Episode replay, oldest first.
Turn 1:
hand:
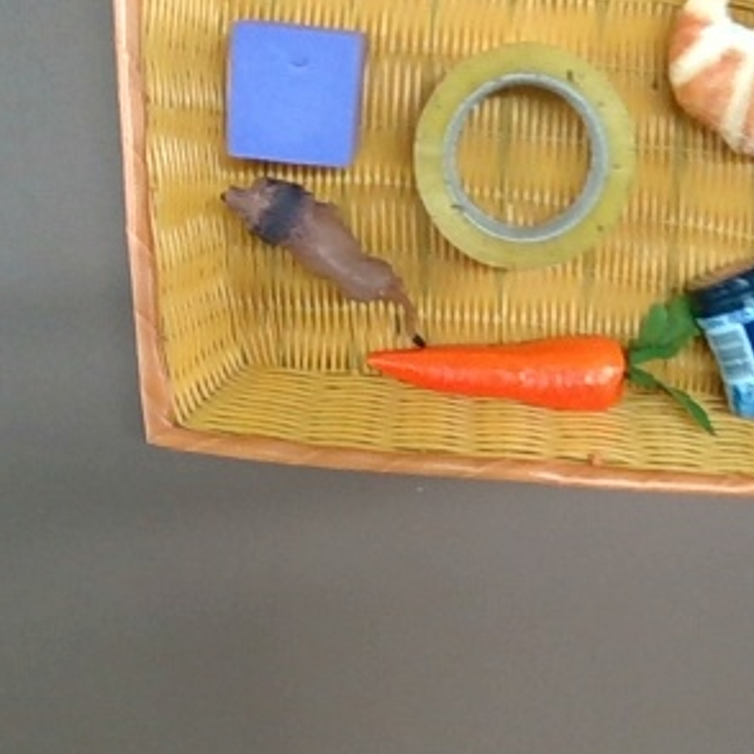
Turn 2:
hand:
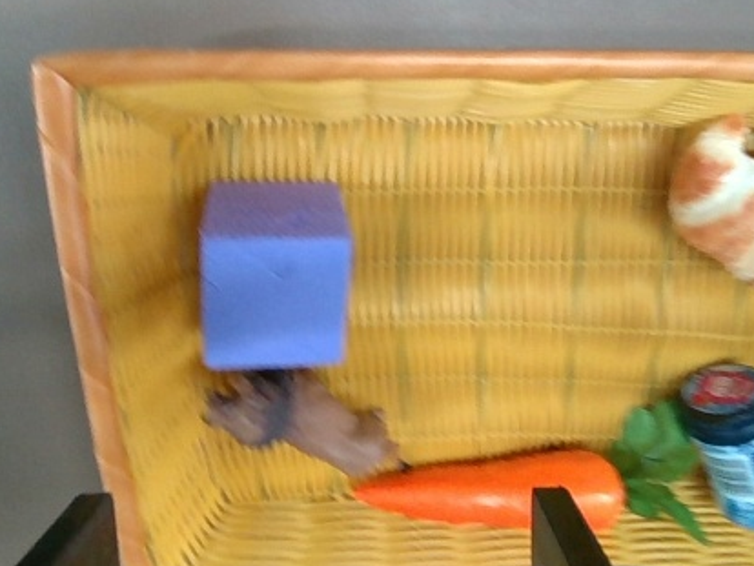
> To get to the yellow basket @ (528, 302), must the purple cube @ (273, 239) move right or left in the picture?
right
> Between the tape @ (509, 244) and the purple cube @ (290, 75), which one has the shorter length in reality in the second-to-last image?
the purple cube
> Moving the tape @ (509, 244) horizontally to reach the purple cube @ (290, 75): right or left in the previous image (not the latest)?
left
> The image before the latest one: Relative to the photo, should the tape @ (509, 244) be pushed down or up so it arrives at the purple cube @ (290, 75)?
up
